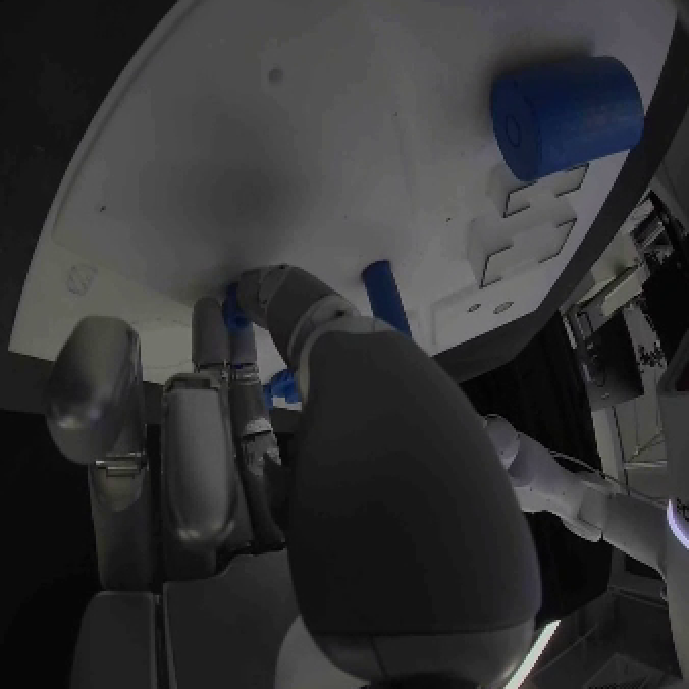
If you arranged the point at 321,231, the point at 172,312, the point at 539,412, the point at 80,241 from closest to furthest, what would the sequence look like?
the point at 80,241 → the point at 321,231 → the point at 172,312 → the point at 539,412

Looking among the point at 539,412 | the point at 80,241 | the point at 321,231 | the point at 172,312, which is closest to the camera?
the point at 80,241

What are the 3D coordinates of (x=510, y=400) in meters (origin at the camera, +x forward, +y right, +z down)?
(1.379, 0.929, 0.220)

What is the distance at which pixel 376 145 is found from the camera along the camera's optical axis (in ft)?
0.278

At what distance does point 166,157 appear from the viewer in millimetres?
60

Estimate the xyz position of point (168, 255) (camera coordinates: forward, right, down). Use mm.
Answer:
(87, -64, -28)

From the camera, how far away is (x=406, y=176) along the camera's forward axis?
3.93 inches

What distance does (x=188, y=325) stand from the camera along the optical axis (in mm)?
148

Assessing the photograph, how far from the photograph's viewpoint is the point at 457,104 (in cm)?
9.0

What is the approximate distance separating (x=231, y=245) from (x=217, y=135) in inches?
1.55

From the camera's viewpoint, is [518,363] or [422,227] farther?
[518,363]

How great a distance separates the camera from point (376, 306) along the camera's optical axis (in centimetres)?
13.7

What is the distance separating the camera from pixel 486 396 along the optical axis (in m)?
1.412

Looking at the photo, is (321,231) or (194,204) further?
(321,231)

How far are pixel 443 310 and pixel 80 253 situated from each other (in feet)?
0.823

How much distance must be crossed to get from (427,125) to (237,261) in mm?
88

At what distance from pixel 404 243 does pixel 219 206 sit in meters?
0.088

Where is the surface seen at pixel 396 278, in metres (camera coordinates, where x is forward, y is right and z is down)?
(0.157, 0.030, -0.031)

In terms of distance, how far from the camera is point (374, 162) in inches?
3.55

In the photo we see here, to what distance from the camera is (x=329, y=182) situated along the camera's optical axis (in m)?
0.091

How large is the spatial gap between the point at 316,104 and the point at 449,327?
253 millimetres

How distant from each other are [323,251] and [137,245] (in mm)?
75

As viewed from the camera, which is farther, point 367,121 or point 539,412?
point 539,412
